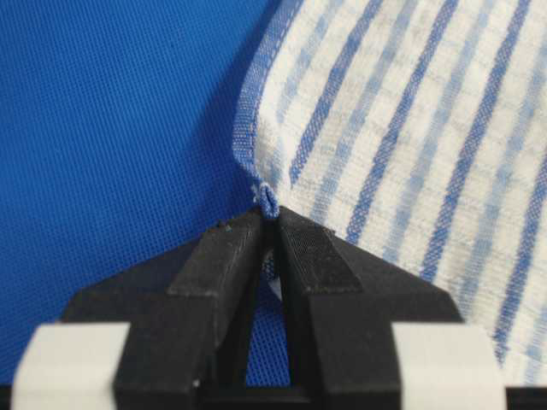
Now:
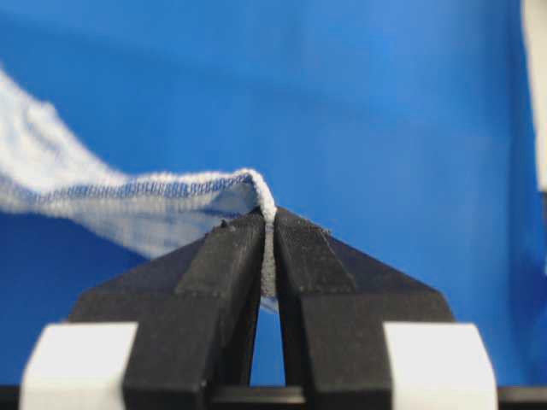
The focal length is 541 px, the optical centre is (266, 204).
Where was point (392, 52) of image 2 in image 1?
out of view
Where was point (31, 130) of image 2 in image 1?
out of view
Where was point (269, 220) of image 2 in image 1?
moved
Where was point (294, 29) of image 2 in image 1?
out of view
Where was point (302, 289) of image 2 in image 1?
on the gripper
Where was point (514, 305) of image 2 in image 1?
out of view
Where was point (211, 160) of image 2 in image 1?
out of view
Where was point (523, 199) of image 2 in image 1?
out of view
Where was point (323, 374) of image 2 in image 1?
on the gripper
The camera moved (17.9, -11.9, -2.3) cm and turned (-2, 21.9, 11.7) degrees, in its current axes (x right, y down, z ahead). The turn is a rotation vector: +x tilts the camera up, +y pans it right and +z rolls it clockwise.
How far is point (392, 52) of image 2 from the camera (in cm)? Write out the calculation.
In image 1: out of view, so can't triangulate
Depth ≈ 37.5 cm
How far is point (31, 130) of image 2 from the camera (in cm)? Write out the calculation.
In image 1: out of view, so can't triangulate
Depth ≈ 27.2 cm
